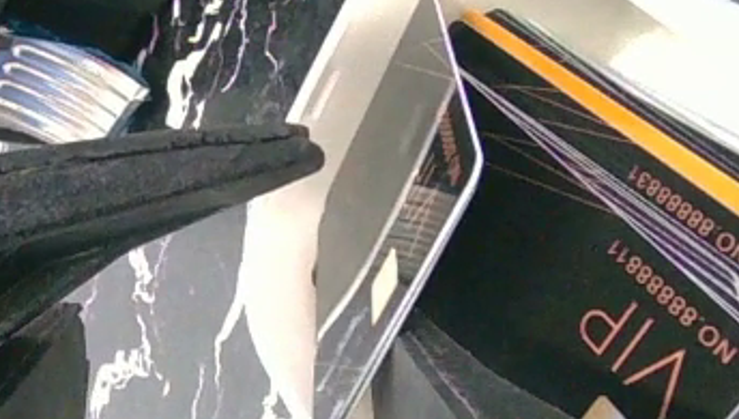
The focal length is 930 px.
Question: What's the depth to the spot at (606, 374)? Roughly is fine. Tell me briefly.
Answer: 142 mm, roughly.

Question: Under 140 mm from the camera, the spot at (226, 205)? Return a boolean.
Answer: true

Question: Compare the depth of the spot at (488, 284) and the spot at (145, 147); which is closer to the camera? Tell me briefly.
Answer: The closer one is the spot at (145, 147).

Question: how much further is the spot at (493, 106) than the spot at (110, 153) from the cam
Roughly is fine. Tell me briefly.
Answer: Roughly 76 mm farther from the camera.

Question: The spot at (56, 155): less than 200 mm from camera? Return a boolean.
Answer: true

Question: Tell me how far it is between the spot at (110, 153) and the spot at (226, 205). Roughly is fine. Tell me briefly.
Answer: The distance is about 18 mm.

Question: how far between the spot at (488, 284) and the spot at (145, 147)
Roughly is fine. Tell me briefly.
Answer: About 81 mm, straight-line.

